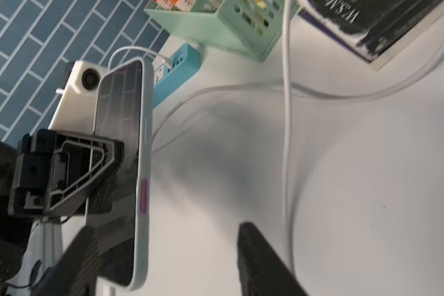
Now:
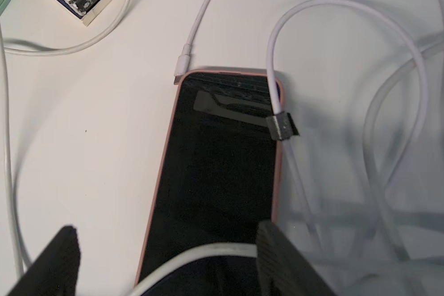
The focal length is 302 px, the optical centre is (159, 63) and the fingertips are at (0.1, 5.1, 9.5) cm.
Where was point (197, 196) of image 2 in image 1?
out of view
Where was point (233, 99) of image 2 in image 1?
out of view
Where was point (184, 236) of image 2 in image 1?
out of view
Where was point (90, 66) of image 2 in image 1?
[382, 117]
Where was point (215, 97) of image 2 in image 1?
out of view
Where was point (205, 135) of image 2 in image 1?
out of view
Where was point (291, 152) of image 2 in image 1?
out of view
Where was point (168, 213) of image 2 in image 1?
out of view
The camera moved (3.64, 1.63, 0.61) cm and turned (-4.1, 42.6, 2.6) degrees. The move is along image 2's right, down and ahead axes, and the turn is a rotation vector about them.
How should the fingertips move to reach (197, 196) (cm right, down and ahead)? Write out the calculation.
Match in image 1: out of view, so can't triangulate
Estimated depth ≈ 18.6 cm
Right of the camera ≈ 2.3 cm
Down from the camera ≈ 7.6 cm
Offset = (right, down, depth) - fingertips = (2.3, 7.6, 18.6) - (0.1, 5.1, 9.5) = (2.2, 2.5, 9.1) cm
Between the fingers? no
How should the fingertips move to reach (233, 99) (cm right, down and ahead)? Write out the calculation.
Match in image 1: out of view, so can't triangulate
Estimated depth ≈ 20.7 cm
Right of the camera ≈ 5.0 cm
Down from the camera ≈ 2.3 cm
Offset = (right, down, depth) - fingertips = (5.0, 2.3, 20.7) - (0.1, 5.1, 9.5) = (4.9, -2.8, 11.2) cm
Between the fingers? no
